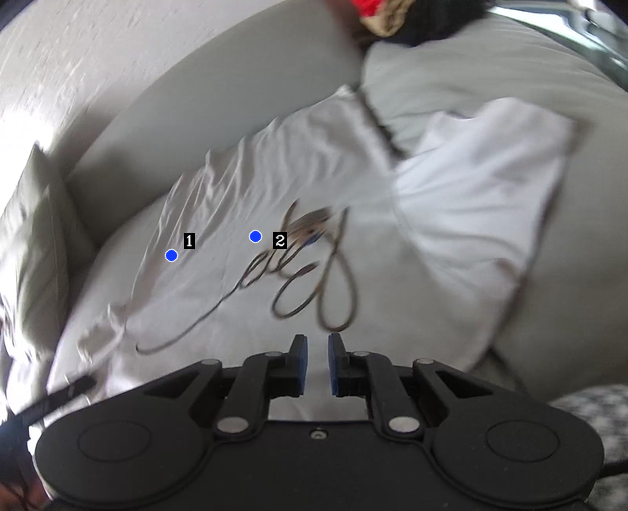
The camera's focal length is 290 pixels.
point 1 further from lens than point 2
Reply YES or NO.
YES
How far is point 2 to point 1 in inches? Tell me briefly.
The Euclidean distance from point 2 to point 1 measures 6.7 inches.
